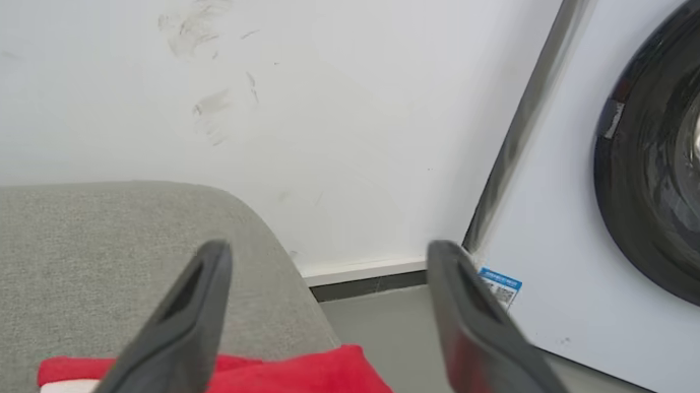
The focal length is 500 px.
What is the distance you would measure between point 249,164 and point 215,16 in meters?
0.189

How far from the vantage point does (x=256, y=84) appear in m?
0.616

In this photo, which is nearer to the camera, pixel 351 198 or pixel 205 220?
pixel 205 220

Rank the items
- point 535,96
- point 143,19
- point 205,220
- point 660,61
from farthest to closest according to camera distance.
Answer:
1. point 535,96
2. point 660,61
3. point 143,19
4. point 205,220

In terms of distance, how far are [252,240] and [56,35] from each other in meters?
0.303

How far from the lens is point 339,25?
2.064 ft

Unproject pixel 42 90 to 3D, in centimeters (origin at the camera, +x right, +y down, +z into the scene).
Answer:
(-32.6, -11.2, 51.3)

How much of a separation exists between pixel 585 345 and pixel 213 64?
2.380 ft

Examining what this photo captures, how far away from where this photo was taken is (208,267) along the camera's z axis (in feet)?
0.310

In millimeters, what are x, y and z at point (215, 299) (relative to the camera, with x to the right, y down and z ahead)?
(-25, 19, 92)

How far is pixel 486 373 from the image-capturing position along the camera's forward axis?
7.7 centimetres

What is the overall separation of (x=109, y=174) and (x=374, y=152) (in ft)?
1.200

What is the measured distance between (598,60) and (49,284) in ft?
2.179

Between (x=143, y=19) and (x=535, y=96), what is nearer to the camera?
(x=143, y=19)

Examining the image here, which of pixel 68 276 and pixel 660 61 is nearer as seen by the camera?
pixel 68 276

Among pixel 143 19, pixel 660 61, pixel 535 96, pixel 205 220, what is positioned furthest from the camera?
pixel 535 96

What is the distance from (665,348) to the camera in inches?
30.75

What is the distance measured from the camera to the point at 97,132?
55.6 centimetres

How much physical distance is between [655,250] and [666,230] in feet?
0.117

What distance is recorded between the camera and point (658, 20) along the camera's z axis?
2.035 feet

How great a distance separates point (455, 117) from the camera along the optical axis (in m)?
0.784

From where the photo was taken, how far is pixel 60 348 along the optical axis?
26.4cm

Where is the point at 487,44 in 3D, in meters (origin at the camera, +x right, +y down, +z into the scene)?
(0.197, -0.220, 0.742)
